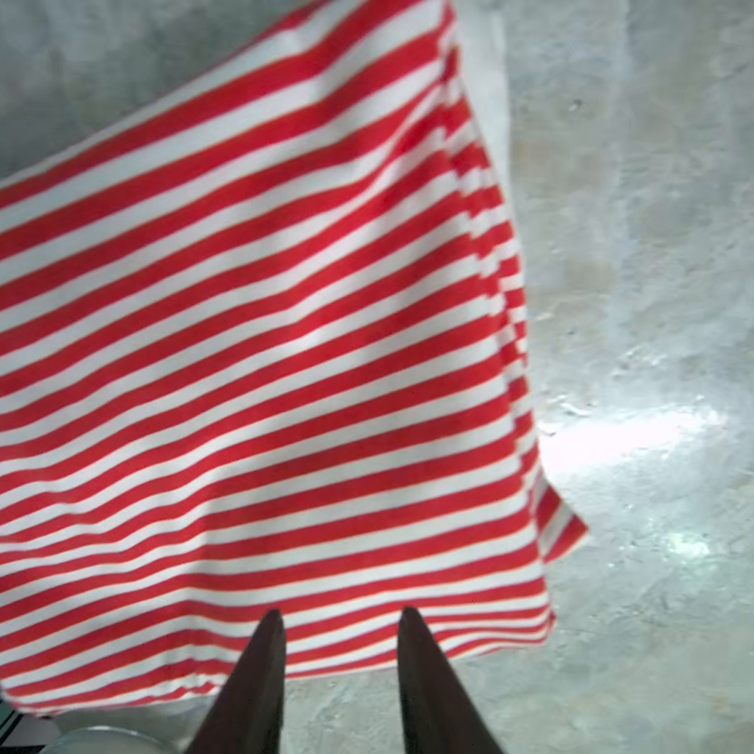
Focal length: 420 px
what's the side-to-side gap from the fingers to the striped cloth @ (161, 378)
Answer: left 49 mm
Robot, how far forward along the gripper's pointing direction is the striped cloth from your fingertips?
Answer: 46 mm
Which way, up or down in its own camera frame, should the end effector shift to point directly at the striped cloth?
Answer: up
